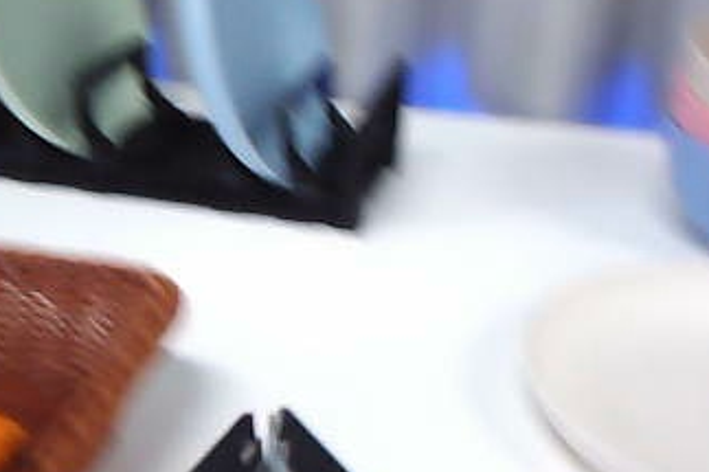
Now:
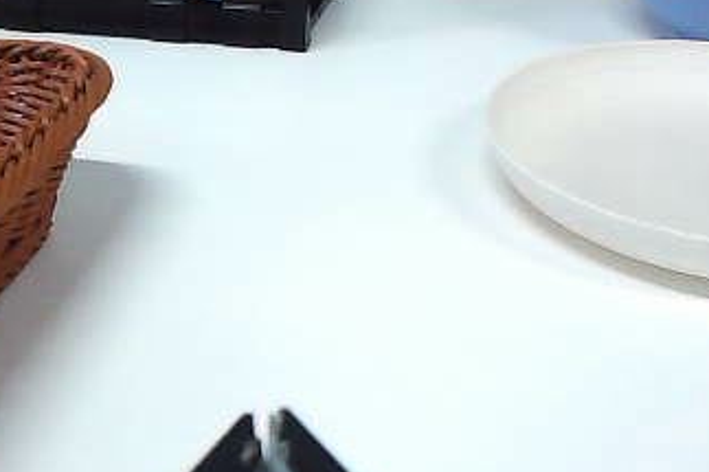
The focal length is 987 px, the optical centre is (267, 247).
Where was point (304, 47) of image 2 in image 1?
[354, 224]
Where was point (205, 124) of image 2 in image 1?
[261, 312]
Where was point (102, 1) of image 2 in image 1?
[171, 171]
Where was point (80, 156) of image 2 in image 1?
hidden
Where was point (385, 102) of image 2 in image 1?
[430, 296]
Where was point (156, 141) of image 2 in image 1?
[216, 330]
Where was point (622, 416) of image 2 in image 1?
out of view
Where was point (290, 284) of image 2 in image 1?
out of view
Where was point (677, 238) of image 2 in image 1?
out of view
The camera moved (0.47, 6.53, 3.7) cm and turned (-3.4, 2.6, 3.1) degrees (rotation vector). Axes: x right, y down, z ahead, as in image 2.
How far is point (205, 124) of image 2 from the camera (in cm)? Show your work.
In image 1: (261, 312)
Lens distortion: small
With the camera's turn undone = (261, 312) rotated by (3.4, -2.6, -3.1) degrees = (218, 255)
Parallax in y = 255 - 124 = 131 px
Pixels from centre = 255 - 247 = 8 px
Depth = (focal length * move down - pixels from centre * move ahead) / parallax = (987 * 6.53 - 8 * 3.7) / 131 = (6445.11 - 29.6) / 131 = 6415.51 / 131 = 49.0 cm
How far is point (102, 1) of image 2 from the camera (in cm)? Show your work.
In image 1: (171, 171)
Lens distortion: small
With the camera's turn undone = (171, 171) rotated by (3.4, -2.6, -3.1) degrees = (119, 118)
Parallax in y = 118 - 1 = 117 px
Pixels from centre = 118 - 247 = -129 px
Depth = (focal length * move down - pixels from centre * move ahead) / parallax = (987 * 6.53 - (-129) * 3.7) / 117 = (6445.11 - (-477.3)) / 117 = 6922.41 / 117 = 59.2 cm
